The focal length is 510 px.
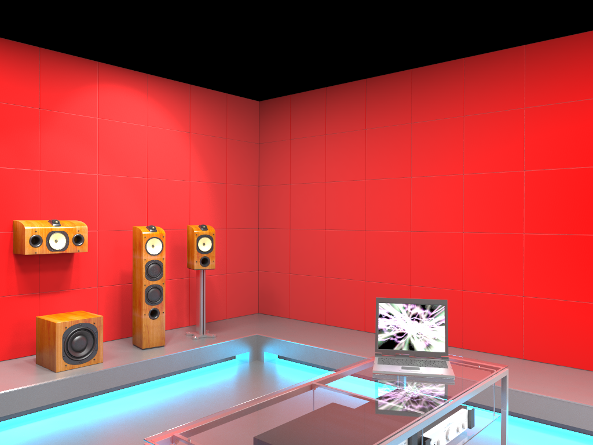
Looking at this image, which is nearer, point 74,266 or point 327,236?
point 74,266

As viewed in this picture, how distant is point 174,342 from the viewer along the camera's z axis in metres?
4.62

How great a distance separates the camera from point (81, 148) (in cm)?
445

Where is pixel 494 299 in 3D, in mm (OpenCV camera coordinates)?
(1633, 639, 4242)

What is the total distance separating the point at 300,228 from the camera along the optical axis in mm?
5636

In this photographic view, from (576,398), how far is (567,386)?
242mm

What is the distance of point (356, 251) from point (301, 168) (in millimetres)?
1146

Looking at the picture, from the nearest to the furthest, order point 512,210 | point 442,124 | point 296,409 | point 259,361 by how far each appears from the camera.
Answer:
point 296,409, point 512,210, point 442,124, point 259,361

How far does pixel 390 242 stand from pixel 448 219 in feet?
2.05

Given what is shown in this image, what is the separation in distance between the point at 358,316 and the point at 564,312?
190 centimetres

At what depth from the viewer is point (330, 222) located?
5.35 metres

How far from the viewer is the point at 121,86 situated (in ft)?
15.5

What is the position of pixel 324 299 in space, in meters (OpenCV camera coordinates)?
(0.29, 0.82, 5.42)

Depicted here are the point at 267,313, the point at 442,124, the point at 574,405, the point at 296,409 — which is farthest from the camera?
the point at 267,313

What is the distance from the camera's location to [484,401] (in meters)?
3.49

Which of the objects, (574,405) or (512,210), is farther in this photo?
(512,210)

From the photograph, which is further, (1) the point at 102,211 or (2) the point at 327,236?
(2) the point at 327,236

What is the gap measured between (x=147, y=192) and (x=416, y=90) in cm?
270

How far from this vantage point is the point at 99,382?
375 centimetres

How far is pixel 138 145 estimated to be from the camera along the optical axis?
486 cm

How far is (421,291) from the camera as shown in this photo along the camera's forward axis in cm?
467

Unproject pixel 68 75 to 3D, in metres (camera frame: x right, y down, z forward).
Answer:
(-1.93, -1.25, 4.36)

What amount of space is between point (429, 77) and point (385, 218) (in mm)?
1348
